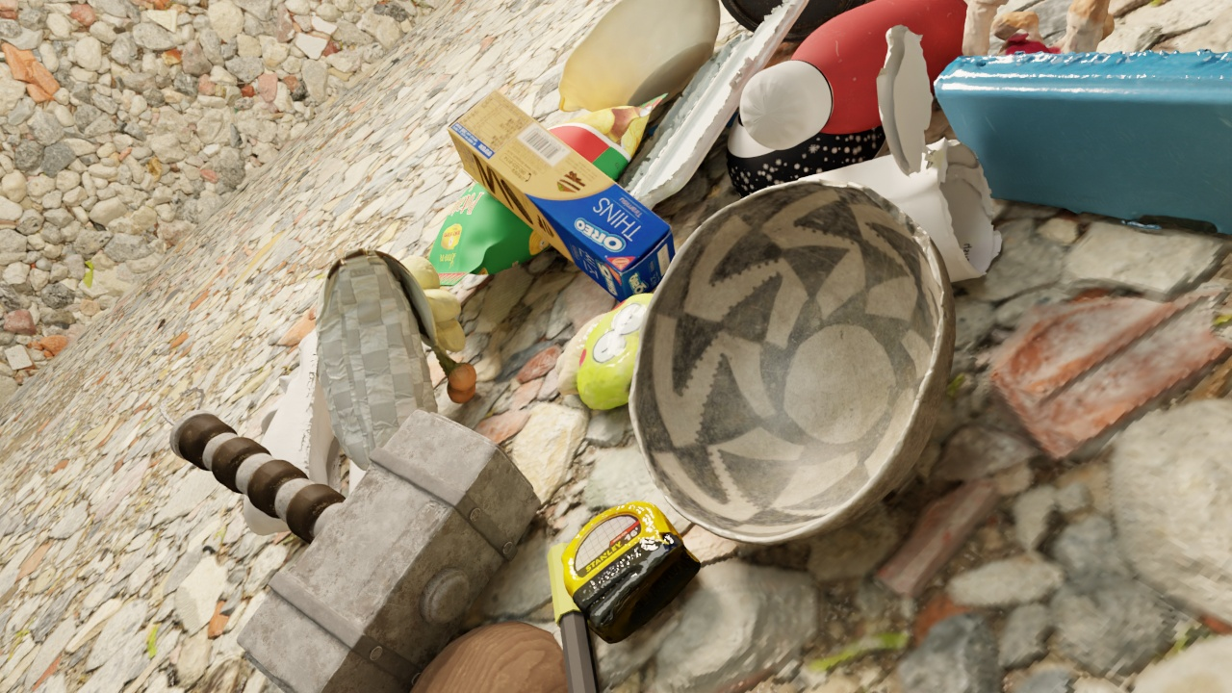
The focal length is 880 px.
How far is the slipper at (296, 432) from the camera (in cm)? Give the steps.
Edges: (315, 329), (252, 532)
Actual size across the line of sight ≈ 19.1 cm
Size in pixels = √((315 - 252)² + (532 - 329)²) = 213 px
Distance from the camera = focal length · actual size / size in pixels = 880 · 19.1 / 213 = 78.9 cm
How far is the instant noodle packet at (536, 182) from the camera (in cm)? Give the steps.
Edges: (429, 253), (673, 251)
Actual size across the line of sight ≈ 22.9 cm
Size in pixels = √((673 - 429)² + (253 - 251)²) = 244 px
Distance from the camera = focal length · actual size / size in pixels = 880 · 22.9 / 244 = 82.6 cm
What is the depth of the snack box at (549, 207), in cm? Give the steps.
Edges: (462, 114), (662, 278)
Actual size across the line of sight ≈ 20.3 cm
Size in pixels = √((662 - 462)² + (278 - 114)²) = 259 px
Distance from the camera = focal length · actual size / size in pixels = 880 · 20.3 / 259 = 69.0 cm
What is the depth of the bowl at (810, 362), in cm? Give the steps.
Edges: (790, 182), (790, 540)
Actual size across the line of sight ≈ 17.8 cm
Size in pixels = 540 - 182 = 358 px
Distance from the camera = focal length · actual size / size in pixels = 880 · 17.8 / 358 = 43.8 cm
